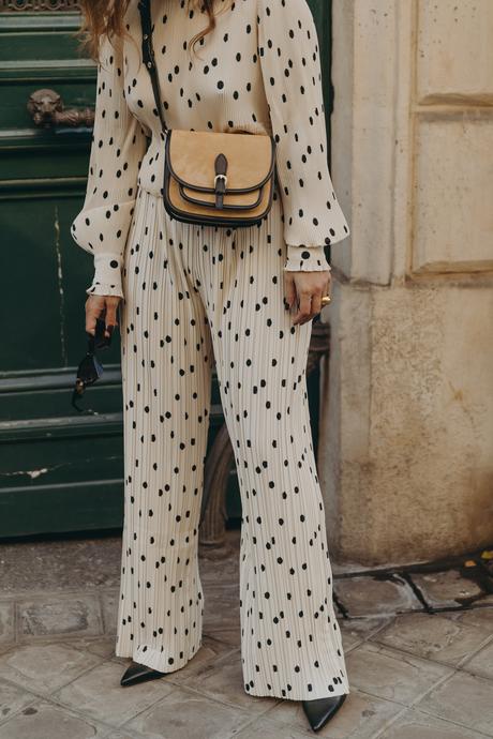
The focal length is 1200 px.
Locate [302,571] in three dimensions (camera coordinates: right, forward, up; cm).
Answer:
(13, 285, -48)

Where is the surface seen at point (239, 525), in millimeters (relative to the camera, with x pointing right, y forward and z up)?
(-24, 4082, -531)

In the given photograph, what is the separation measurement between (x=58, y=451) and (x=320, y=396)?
2.88 feet

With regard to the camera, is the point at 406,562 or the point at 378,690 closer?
the point at 378,690

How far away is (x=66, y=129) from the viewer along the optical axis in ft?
12.0

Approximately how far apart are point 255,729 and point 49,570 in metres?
1.18

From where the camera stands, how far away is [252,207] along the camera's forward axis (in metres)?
2.60

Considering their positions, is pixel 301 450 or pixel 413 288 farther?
pixel 413 288

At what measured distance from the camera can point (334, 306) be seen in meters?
3.65

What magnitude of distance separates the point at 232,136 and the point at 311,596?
3.60 ft

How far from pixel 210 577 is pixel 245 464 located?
3.20ft

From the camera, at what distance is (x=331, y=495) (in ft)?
12.4

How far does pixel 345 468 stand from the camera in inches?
146

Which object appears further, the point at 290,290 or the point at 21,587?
the point at 21,587

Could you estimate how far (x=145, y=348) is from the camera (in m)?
2.92

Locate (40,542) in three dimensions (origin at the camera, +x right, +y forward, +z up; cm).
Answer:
(-69, 400, -58)

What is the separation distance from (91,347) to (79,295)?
36.0 inches

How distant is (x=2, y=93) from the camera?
11.9 ft

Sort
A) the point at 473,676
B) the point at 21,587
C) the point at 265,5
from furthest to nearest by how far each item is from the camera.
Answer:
1. the point at 21,587
2. the point at 473,676
3. the point at 265,5

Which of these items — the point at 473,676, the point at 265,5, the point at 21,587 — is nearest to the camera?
the point at 265,5

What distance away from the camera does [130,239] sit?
294 centimetres

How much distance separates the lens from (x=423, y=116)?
11.3 feet

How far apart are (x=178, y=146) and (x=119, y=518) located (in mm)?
1720
